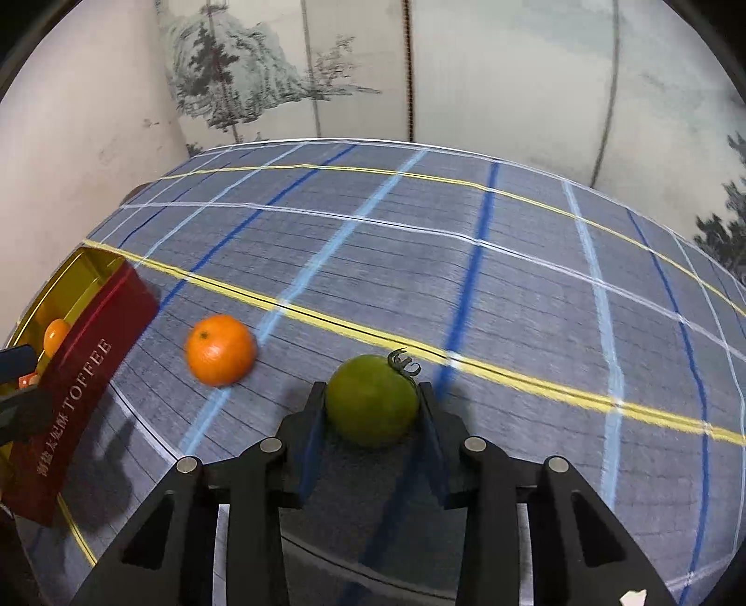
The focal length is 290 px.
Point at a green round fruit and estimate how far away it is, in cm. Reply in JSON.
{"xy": [371, 394], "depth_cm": 9.6}
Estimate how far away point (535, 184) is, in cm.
28.2
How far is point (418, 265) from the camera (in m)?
0.188
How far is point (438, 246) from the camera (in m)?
0.201
